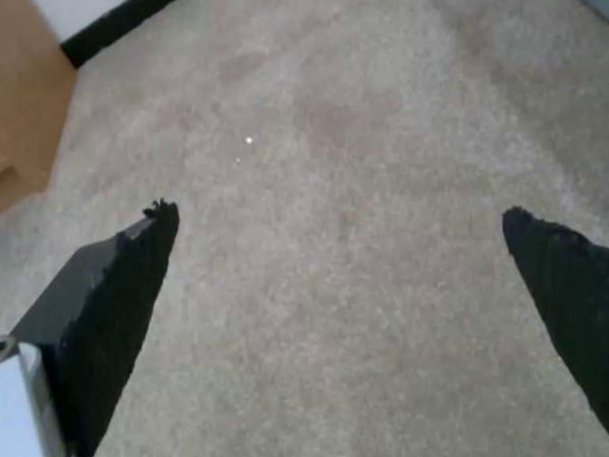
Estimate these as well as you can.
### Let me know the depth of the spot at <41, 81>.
Seen from the camera, the spot at <41, 81> lies at a depth of 765 mm.

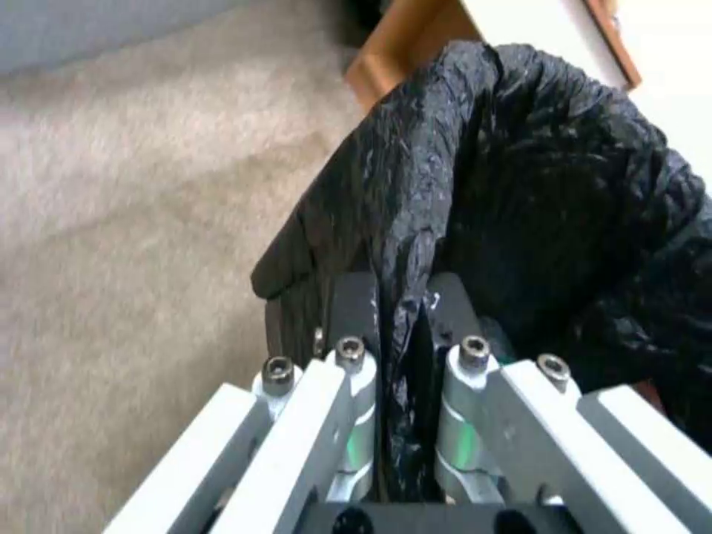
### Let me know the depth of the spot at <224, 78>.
Seen from the camera, the spot at <224, 78> lies at a depth of 573 mm.

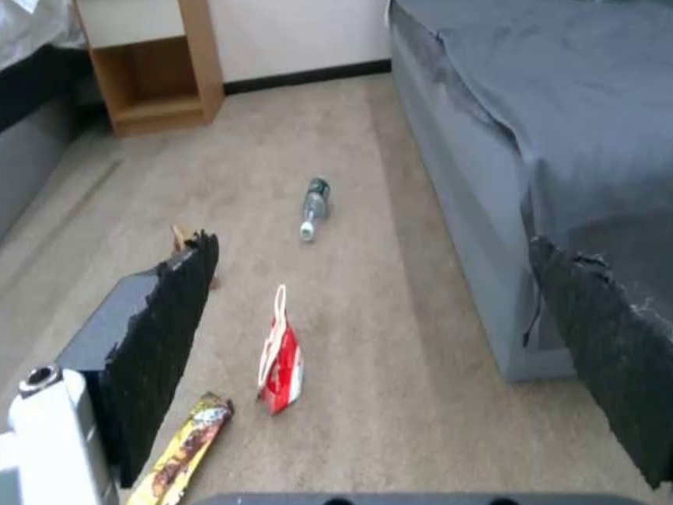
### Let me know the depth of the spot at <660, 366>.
Seen from the camera, the spot at <660, 366> lies at a depth of 74 mm.

